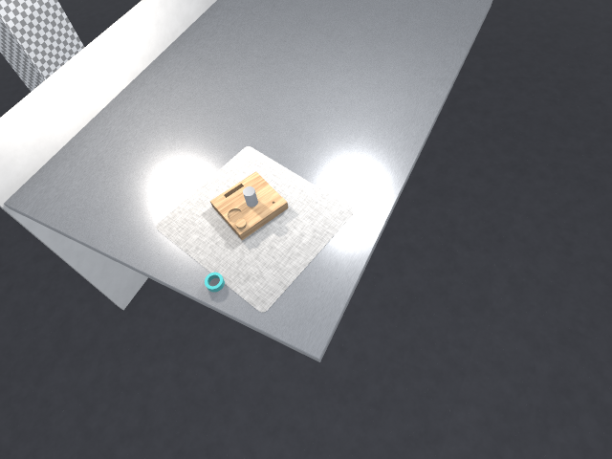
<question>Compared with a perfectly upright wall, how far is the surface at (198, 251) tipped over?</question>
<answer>Approx. 90°.</answer>
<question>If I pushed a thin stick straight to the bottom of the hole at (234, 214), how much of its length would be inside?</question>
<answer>Approx. 0.6 cm.</answer>
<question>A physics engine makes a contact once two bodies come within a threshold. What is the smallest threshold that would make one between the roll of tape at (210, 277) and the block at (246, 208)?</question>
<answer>Approx. 11.8 cm.</answer>
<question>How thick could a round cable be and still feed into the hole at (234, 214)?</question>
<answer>Approx. 4.1 cm.</answer>
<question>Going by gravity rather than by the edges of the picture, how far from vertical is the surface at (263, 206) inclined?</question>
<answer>Approx. 89°.</answer>
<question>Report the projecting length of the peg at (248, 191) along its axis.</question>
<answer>Approx. 5.2 cm.</answer>
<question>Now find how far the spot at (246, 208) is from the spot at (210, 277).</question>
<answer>Approx. 22.0 cm.</answer>
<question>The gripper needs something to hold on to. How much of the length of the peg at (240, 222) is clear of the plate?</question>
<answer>Approx. 1.1 cm.</answer>
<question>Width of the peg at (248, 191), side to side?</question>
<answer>Approx. 3.4 cm.</answer>
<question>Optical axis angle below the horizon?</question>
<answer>Approx. 57°.</answer>
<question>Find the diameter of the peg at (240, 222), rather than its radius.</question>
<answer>Approx. 2.8 cm.</answer>
